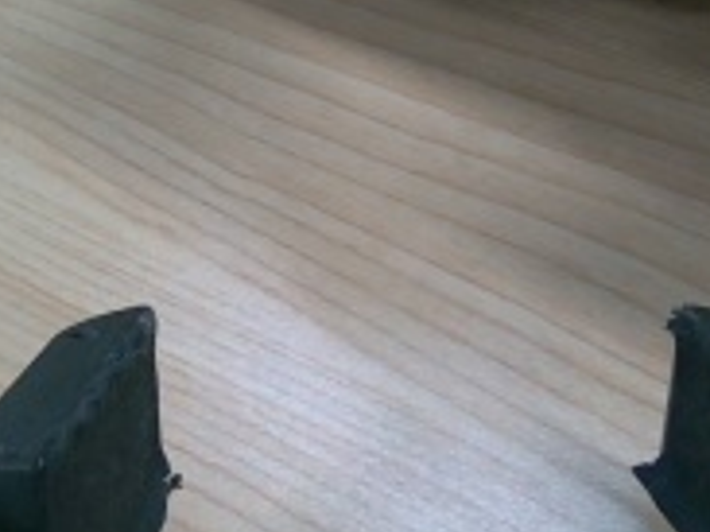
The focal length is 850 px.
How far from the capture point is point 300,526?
12.0cm

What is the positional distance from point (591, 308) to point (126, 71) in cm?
12.3

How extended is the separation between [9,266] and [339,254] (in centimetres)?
6.6

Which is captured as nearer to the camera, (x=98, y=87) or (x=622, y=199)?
(x=622, y=199)

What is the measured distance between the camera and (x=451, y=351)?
0.135m

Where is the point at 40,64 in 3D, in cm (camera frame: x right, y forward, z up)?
(-7.7, 20.7, 4.9)

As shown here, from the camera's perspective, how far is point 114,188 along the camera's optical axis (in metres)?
0.174

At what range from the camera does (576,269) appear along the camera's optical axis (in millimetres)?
142

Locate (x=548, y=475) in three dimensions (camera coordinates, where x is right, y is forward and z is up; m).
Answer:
(0.028, 0.119, -0.030)

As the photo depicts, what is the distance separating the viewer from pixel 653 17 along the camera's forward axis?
18.1 cm

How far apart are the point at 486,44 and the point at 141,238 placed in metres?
0.084

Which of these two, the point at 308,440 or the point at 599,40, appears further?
the point at 599,40

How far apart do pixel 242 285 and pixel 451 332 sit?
0.039m

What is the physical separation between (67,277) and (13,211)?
26mm

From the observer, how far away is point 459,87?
0.176 metres

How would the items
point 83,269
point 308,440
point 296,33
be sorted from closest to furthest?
point 308,440
point 83,269
point 296,33

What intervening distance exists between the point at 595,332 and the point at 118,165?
104mm

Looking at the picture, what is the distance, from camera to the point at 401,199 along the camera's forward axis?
0.159 meters

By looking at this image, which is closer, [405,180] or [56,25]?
[405,180]

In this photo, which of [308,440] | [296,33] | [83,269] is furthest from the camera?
[296,33]

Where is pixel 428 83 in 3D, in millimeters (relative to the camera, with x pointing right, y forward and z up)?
(15, 179, 38)

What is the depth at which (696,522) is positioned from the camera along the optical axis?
0.328ft

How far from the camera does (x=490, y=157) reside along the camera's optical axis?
16.2cm
